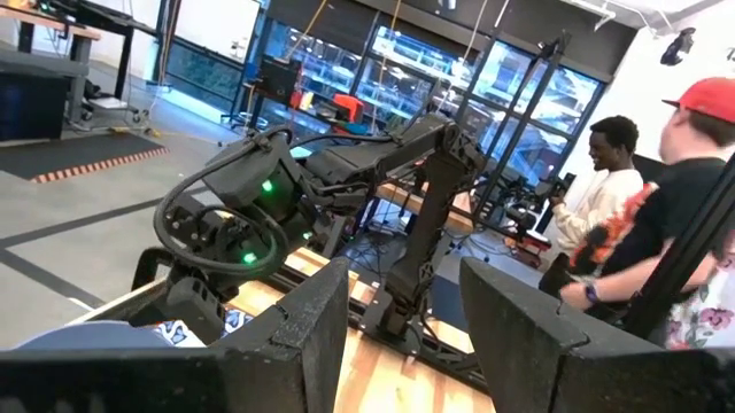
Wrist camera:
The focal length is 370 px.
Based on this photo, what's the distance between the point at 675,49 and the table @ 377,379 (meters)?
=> 5.39 metres.
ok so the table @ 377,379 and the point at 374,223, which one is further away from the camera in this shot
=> The point at 374,223.
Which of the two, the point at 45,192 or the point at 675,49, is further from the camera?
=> The point at 675,49.
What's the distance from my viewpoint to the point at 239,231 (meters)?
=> 0.37 metres.
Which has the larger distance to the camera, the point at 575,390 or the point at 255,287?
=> The point at 255,287.
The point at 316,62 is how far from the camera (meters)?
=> 4.73 metres.
